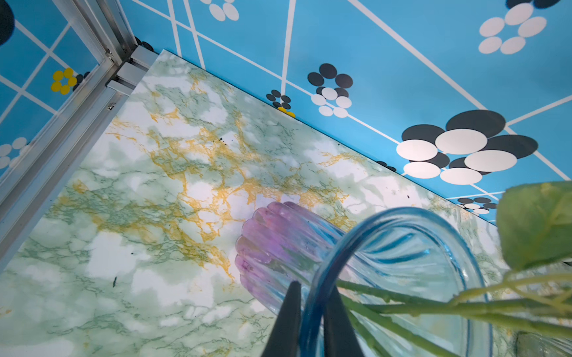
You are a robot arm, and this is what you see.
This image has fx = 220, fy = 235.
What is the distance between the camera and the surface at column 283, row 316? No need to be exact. Roughly 0.07 m.
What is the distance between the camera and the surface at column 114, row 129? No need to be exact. Roughly 0.27 m.
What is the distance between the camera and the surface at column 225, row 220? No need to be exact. Roughly 0.29 m.
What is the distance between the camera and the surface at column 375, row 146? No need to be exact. Roughly 0.33 m.
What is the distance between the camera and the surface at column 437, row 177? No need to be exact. Roughly 0.35 m.
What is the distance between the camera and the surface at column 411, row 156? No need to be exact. Roughly 0.33 m.
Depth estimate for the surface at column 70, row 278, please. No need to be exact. Roughly 0.24 m.
